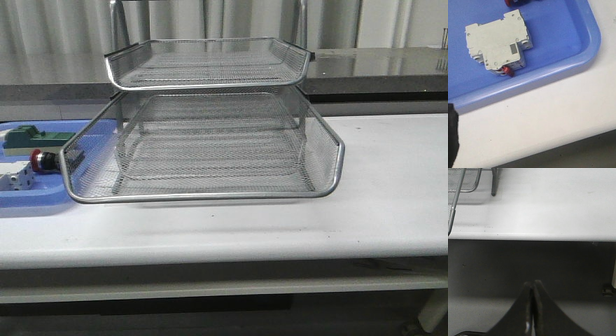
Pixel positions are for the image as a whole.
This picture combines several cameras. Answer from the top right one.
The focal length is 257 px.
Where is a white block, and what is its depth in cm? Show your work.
Position in the image: (497, 44)
Opposite edges: (470, 55), (529, 35)
Size in pixels = √((529 − 470)² + (55 − 35)²) = 62 px
Real size ≈ 7.6 cm
Distance from the camera = focal length × real size / size in pixels = 257 × 7.6 / 62 = 31.5 cm
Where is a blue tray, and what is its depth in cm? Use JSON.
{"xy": [590, 44], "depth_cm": 30.7}
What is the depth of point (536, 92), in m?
0.329
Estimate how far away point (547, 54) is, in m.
0.340
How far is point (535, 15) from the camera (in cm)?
35.9
